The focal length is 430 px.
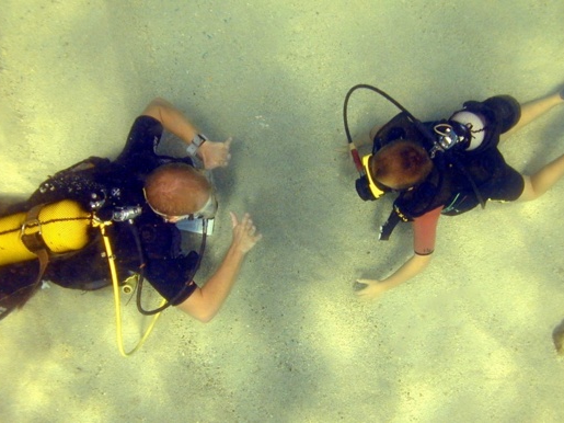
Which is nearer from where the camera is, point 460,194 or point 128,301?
point 460,194

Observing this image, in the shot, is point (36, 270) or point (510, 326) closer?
point (36, 270)

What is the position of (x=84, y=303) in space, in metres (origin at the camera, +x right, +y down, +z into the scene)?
(-2.15, 1.00, 4.83)

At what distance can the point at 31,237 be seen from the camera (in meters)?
3.07

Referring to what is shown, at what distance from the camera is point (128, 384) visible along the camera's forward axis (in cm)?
481

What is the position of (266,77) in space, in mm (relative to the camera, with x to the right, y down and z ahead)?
(-162, -1463, 4658)

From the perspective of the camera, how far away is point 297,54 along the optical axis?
4.63 meters

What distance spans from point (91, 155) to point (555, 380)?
563 cm

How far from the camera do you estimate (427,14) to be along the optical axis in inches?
178

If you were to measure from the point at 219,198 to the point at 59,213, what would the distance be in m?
1.95

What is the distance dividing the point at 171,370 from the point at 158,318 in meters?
0.60

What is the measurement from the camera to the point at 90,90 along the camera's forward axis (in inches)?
186

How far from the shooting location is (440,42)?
4.53 meters

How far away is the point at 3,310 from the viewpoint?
3.83m

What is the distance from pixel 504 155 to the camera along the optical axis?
454 centimetres

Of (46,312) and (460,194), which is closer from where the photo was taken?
(460,194)

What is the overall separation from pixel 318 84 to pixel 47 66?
2.89 metres

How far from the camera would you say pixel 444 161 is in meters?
3.27

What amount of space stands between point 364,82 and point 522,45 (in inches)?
70.1

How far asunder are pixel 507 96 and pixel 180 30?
11.3 ft

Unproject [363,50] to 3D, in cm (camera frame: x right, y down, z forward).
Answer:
(89, -175, 458)
